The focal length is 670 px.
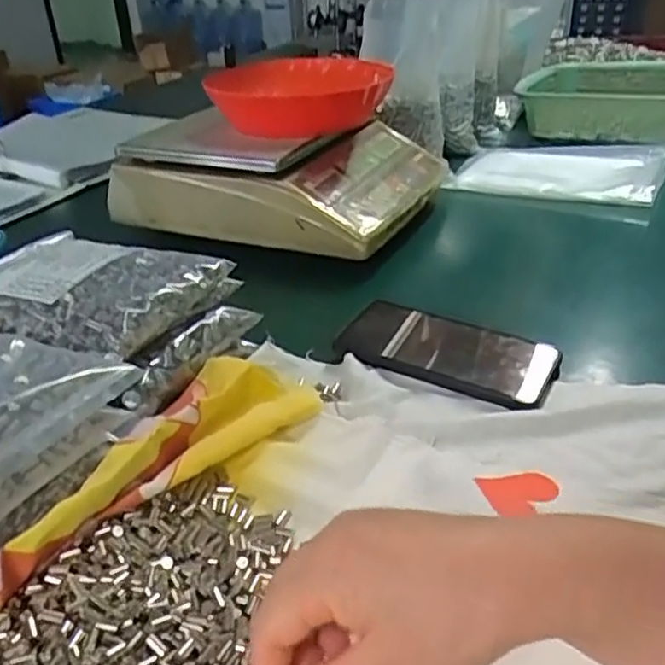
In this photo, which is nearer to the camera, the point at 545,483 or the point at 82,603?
the point at 82,603

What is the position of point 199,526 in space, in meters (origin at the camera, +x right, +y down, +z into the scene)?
(-0.076, 0.110, 0.384)

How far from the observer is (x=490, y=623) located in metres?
0.238

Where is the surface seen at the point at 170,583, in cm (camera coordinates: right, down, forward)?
(-8.1, 12.6, 33.8)

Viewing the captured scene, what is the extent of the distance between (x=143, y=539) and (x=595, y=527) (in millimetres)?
235

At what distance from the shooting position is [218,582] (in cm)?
34.4

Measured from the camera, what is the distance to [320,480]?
0.412 metres

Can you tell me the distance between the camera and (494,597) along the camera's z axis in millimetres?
240

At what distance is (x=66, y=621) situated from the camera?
12.51 inches

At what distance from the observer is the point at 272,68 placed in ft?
2.580

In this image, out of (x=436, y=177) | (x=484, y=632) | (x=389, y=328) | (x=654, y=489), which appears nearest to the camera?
(x=484, y=632)

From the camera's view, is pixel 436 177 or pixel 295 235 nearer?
pixel 295 235

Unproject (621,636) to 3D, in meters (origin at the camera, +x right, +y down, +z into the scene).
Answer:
(0.102, 0.108, 0.240)

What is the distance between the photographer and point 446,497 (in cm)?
40.9

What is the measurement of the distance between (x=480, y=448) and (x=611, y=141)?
67.5 cm

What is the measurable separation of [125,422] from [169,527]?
2.64 inches

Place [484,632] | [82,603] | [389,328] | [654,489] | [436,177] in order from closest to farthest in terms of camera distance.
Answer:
[484,632]
[82,603]
[654,489]
[389,328]
[436,177]

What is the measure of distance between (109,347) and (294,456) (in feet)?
0.433

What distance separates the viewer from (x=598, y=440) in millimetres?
437

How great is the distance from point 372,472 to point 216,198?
0.382 meters

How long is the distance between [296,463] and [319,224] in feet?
0.979

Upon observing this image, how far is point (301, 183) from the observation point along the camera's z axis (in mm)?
659

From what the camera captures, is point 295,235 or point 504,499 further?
point 295,235
